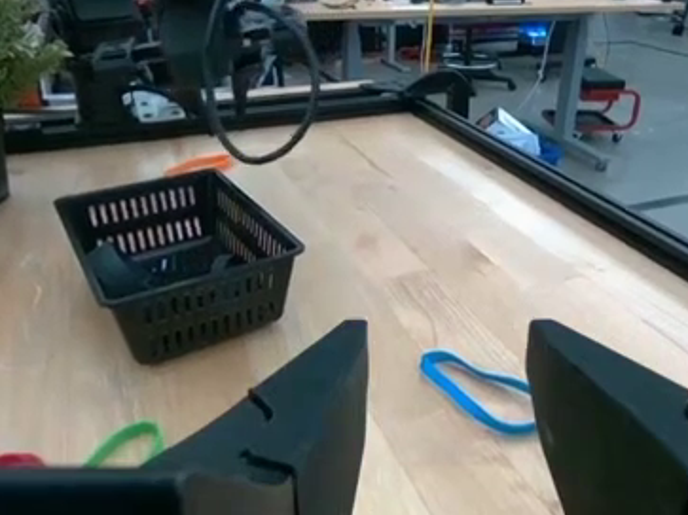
> Could you estimate how far the spot at (480, 301) is from the camera (centimetres)? Number only.
40.3
> From the camera, how far is the spot at (213, 345) (centimetres)? Number only.
36.6
> Estimate how far from the lens the spot at (402, 97) is. Use centimetres. Number only.
78.5
> Please tell me the depth of the spot at (416, 504) as seen from the camera. Use centimetres. Number only.
26.3
> How much distance separates the camera from the spot at (615, 110) (centimetres)? Number only.
342.5
